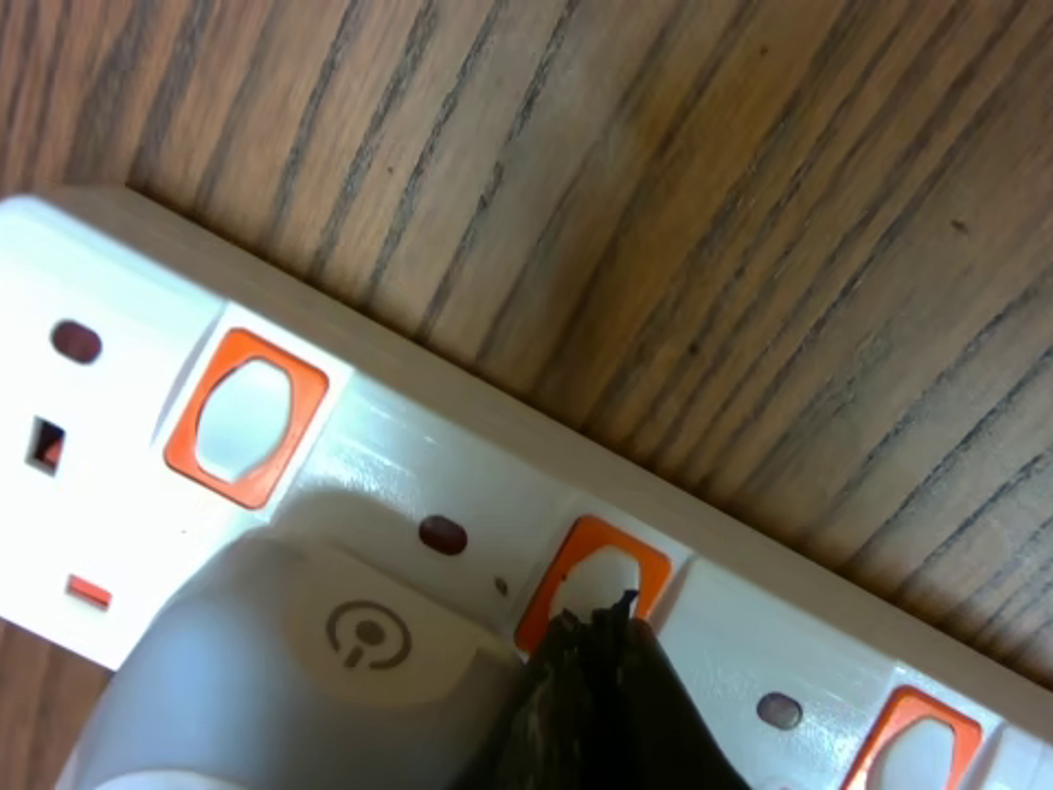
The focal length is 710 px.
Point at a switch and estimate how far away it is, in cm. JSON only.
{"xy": [244, 420], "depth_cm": 9.5}
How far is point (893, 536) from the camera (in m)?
0.117
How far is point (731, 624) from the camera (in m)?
0.101
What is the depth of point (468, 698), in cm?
7.7
